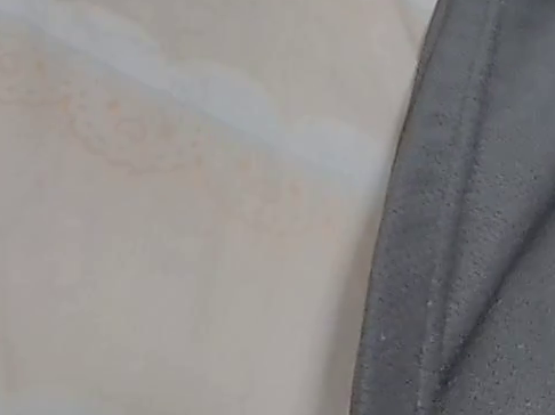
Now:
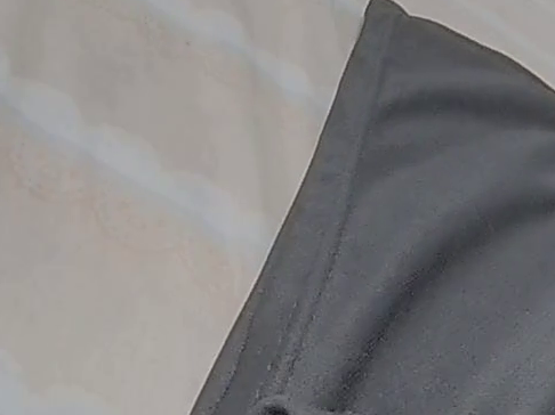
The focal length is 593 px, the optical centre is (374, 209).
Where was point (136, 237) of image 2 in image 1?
out of view
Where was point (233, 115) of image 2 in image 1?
out of view
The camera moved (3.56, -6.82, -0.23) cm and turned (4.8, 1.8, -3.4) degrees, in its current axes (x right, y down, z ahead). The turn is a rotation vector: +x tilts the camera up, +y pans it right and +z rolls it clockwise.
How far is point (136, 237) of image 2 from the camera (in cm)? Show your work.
In image 1: out of view, so can't triangulate
Depth by eye ≈ 16.3 cm
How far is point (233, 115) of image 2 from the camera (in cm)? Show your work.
In image 1: out of view, so can't triangulate
Depth by eye ≈ 20.8 cm
